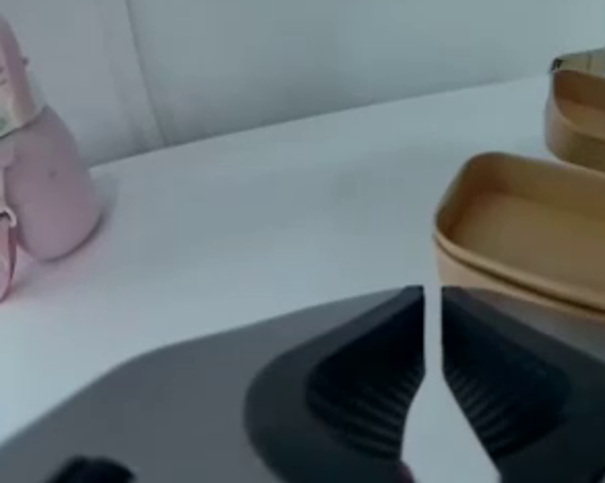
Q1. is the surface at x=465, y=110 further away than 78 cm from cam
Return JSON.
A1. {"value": false}

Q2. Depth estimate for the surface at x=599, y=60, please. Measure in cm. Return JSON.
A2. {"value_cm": 73.4}

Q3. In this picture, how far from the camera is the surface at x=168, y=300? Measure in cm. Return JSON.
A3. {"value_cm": 27.7}

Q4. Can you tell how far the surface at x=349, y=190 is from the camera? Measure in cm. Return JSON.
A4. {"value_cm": 32.6}

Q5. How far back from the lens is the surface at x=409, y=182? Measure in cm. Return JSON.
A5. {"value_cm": 31.7}

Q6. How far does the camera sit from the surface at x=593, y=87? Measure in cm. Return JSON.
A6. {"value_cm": 19.7}

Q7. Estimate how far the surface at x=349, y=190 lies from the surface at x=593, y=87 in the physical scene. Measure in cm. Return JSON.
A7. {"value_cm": 29.4}

